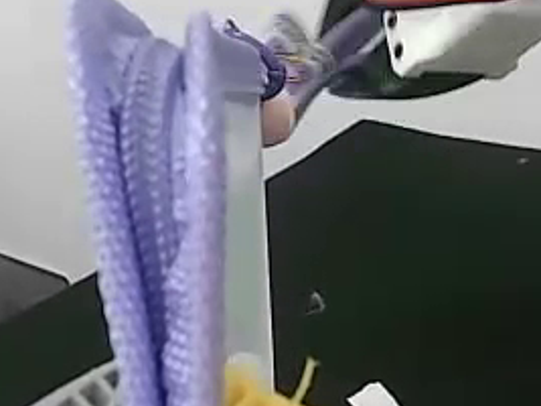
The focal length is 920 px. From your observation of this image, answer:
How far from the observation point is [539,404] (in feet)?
1.718

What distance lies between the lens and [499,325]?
1.938ft

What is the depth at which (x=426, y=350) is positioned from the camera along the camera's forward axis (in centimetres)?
57.6

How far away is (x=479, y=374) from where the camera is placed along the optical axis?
21.66 inches

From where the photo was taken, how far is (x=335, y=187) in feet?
2.595

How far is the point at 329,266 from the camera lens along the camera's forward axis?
67.6 centimetres

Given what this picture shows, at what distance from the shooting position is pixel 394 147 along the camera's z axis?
85.3 centimetres

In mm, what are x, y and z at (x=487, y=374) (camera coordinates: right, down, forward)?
(123, 96, 550)

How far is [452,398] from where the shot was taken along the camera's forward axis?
1.753 feet

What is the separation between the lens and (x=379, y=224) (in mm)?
725
